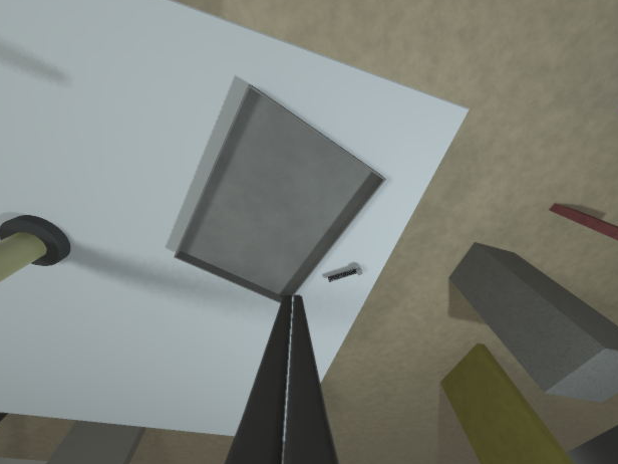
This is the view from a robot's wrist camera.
Query: what's the real distance the bolt near <346, 273> to the tray near <274, 201>
A: 40.8cm
B: 18.9cm
C: 88.3cm
Result: B
Query: When you look at this photo, can you tell me which of the two, the bolt near <346, 273> or the tray near <274, 201>, is positioned farther away from the camera that took it?
A: the bolt
B: the tray
Result: A
Query: Find the distance between point <43, 206> and the camera.
A: 24.4cm
B: 15.8cm
C: 58.6cm
D: 37.8cm
Result: D
Query: Can you see whether point <570, 182> or point <606, 225> is farther from the camera?
A: point <606, 225>
B: point <570, 182>
Result: B
Query: Looking at this photo, is point <459, 413> or point <500, 168> farther from where the picture was taken?
A: point <459, 413>
B: point <500, 168>
Result: A
Query: Tell me how far into the scene point <341, 167> sits, measured from the camera.
A: 35.9cm
B: 50.5cm
Result: A
Query: Work out how far point <288, 183> is from the camera's viewpoint.
A: 54.4cm
B: 36.8cm
Result: B
